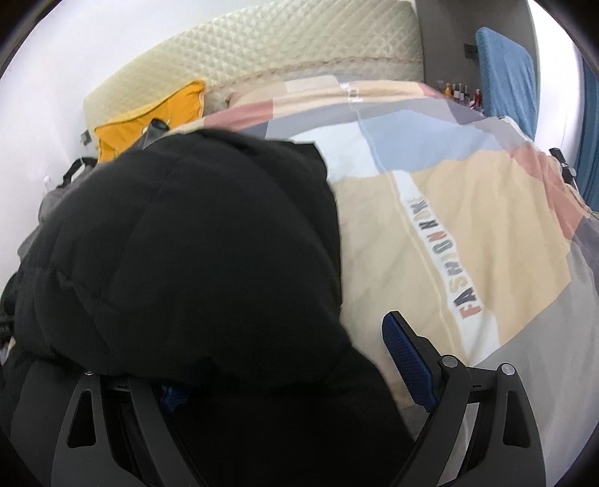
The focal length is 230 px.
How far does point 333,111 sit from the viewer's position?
420 mm

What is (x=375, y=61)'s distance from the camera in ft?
2.254

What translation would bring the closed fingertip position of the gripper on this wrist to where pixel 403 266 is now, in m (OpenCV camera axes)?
(0.079, -0.024, 0.031)

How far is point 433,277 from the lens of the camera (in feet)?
0.478

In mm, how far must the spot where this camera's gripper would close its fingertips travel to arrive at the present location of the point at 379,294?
59

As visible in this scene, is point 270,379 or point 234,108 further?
point 234,108

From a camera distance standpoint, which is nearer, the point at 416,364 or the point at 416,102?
the point at 416,364

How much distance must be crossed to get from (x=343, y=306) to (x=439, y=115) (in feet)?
1.520

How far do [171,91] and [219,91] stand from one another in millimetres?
241

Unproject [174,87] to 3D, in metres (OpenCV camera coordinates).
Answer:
(-0.545, -0.717, 0.720)

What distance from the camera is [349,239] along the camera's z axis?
19.5 cm

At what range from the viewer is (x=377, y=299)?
0.147m

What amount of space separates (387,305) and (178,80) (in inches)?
44.21

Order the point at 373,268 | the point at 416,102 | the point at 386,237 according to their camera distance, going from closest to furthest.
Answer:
1. the point at 373,268
2. the point at 386,237
3. the point at 416,102

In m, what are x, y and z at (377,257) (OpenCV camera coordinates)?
(0.063, 0.006, 0.174)

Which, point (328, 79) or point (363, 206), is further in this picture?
point (328, 79)

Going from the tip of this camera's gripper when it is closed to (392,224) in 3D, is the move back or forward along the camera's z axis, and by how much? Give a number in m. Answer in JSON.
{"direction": "forward", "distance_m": 0.070}

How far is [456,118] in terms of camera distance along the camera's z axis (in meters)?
0.361

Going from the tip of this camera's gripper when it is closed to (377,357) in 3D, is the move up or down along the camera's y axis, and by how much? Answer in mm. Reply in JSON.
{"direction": "down", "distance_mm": 27}

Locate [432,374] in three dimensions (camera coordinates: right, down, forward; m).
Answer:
(0.049, 0.045, 0.064)

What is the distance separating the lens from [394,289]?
0.148 meters

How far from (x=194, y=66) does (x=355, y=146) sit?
35.71 inches

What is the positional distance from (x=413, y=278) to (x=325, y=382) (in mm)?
105

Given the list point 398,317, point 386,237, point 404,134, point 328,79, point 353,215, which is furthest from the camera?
point 328,79

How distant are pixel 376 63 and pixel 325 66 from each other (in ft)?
0.752

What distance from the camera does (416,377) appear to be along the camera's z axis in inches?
2.83

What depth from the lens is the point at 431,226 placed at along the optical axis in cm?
18.6
